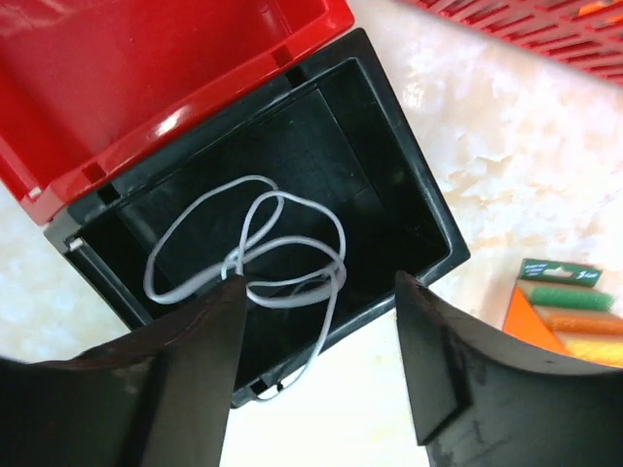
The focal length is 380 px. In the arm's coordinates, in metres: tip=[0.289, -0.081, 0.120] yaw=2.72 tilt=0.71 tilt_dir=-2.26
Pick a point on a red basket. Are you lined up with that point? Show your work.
Red basket: pixel (578, 33)
Going straight down, the gripper lands at: (286, 235)
Gap right in the picture ≈ 0.148 m
Gap up in the picture ≈ 0.111 m
Picture right, in the arm's axes = (cos(yaw), sin(yaw)) = (cos(2.72), sin(2.72)) = (-0.912, 0.409)
Picture up, in the arm's axes = (-sin(yaw), cos(yaw)) = (-0.409, -0.912)
Move = gap right * picture right + gap up * picture up = 0.148 * (-0.912, 0.409) + 0.111 * (-0.409, -0.912) = (-0.180, -0.041) m
Target = tip + move = (0.289, -0.081) + (-0.180, -0.041) = (0.109, -0.122) m
Length of the move = sqrt((-0.180)^2 + (-0.041)^2) = 0.185 m
Lined up (within 0.02 m)? 0.185 >= 0.02, so no
